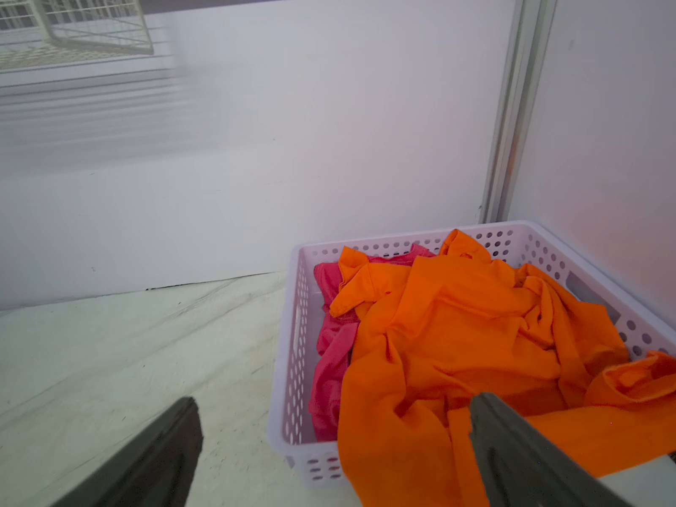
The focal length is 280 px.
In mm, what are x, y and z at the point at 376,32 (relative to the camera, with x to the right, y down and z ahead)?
(46, -250, 341)

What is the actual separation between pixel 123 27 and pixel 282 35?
17.9 centimetres

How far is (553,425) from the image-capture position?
19.6 cm

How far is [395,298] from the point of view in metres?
0.333

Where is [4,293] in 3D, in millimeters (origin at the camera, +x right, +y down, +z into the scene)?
(-557, 62, 465)

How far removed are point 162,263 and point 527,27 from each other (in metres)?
0.596

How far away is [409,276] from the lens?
336 millimetres

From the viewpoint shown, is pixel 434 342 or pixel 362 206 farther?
pixel 362 206

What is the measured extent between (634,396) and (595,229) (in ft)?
0.583

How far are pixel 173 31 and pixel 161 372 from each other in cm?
38.0

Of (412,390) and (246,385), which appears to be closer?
(412,390)

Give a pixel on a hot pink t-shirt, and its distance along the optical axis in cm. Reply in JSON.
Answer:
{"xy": [330, 377], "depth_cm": 26.7}

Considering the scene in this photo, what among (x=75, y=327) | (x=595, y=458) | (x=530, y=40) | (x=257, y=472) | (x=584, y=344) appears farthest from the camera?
(x=75, y=327)

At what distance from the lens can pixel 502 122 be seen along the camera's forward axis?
1.324 feet

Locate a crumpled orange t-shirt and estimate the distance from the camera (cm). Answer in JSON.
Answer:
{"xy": [459, 342], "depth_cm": 28.4}

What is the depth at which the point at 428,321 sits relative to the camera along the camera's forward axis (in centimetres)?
31.5

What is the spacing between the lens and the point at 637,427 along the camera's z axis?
0.618 feet

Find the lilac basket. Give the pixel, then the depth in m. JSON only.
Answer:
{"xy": [293, 372], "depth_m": 0.266}

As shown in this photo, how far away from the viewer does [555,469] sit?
6.6 centimetres

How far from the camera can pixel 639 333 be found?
264mm
